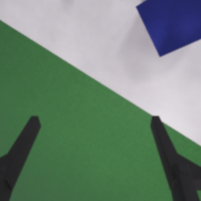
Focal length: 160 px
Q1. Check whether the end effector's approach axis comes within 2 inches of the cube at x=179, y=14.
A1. Nope.

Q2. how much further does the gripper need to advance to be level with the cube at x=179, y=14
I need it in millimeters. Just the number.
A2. 38

